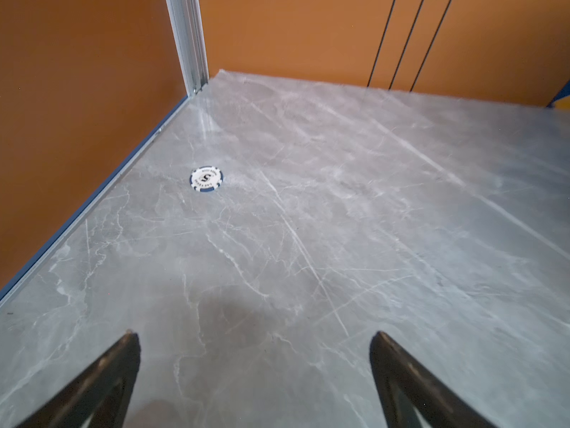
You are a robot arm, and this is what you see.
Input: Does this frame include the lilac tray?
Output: No.
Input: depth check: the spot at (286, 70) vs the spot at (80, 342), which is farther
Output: spot at (286, 70)
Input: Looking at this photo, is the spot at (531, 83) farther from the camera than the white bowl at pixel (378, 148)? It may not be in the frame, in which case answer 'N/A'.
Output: N/A
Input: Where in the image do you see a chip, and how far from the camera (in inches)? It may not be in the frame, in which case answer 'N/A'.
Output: (206, 178), 10.9 inches
